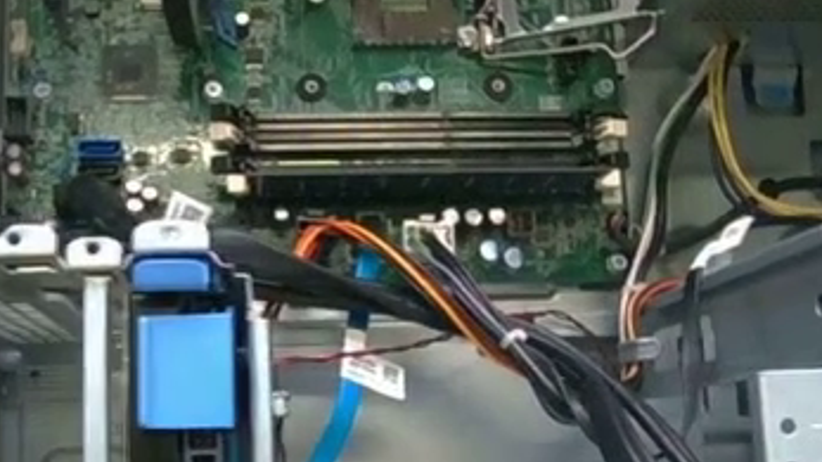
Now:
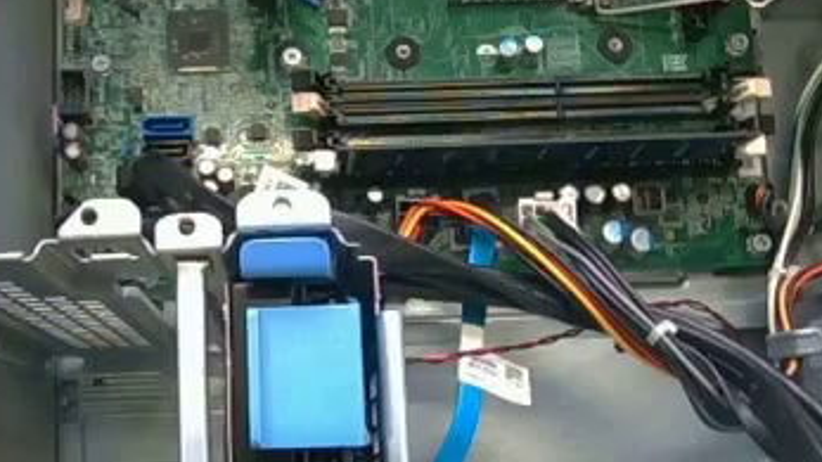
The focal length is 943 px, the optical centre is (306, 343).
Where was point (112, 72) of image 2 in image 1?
[52, 98]
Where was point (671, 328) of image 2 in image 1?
[521, 335]
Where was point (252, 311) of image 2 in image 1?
[143, 319]
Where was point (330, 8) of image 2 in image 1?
[248, 47]
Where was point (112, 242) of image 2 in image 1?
[34, 259]
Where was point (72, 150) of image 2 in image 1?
[14, 168]
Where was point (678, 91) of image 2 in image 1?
[550, 128]
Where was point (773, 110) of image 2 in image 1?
[630, 147]
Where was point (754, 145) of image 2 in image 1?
[610, 178]
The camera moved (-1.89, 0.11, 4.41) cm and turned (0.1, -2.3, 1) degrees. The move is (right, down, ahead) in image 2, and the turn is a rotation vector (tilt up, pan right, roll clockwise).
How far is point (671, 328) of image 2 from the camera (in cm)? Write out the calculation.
In image 1: (521, 335)
Lens distortion: small
With the camera's turn undone = (521, 335) rotated by (-0.1, 2.3, -1) degrees = (561, 332)
Shift in x = 561 - 671 = -110 px
Pixels from centre = 561 - 306 = 255 px
Depth = (focal length · move right - pixels from centre · move ahead) / shift = (943 · (-1.89) - 255 · 4.41) / (-110) = (-1782.27 - 1124.55) / (-110) = -2906.82 / (-110) = 26.4 cm
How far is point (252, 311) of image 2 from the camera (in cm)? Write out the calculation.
In image 1: (143, 319)
Lens distortion: small
With the camera's turn undone = (143, 319) rotated by (-0.1, 2.3, -1) degrees = (181, 323)
Shift in x = 181 - 252 = -71 px
Pixels from centre = 181 - 306 = -125 px
Depth = (focal length · move right - pixels from centre · move ahead) / shift = (943 · (-1.89) - (-125) · 4.41) / (-71) = (-1782.27 - (-551.25)) / (-71) = -1231.02 / (-71) = 17.3 cm
